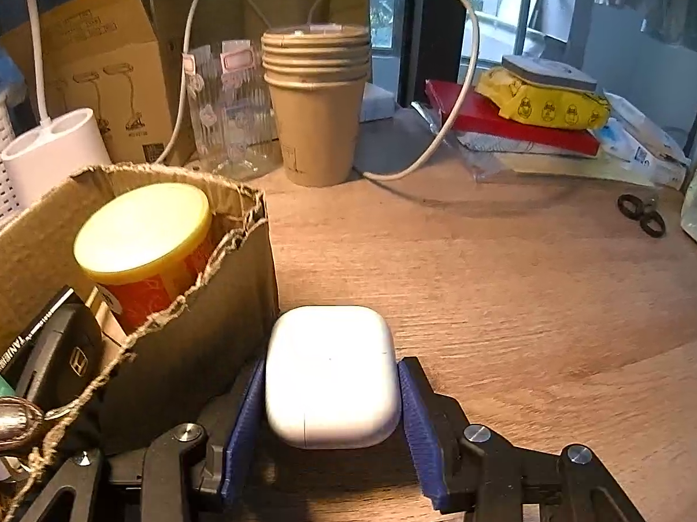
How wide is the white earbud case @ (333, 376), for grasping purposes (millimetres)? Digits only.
42

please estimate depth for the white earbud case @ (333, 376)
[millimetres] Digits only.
107

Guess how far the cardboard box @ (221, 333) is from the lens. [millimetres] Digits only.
118

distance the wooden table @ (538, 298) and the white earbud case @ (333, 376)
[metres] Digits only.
0.143

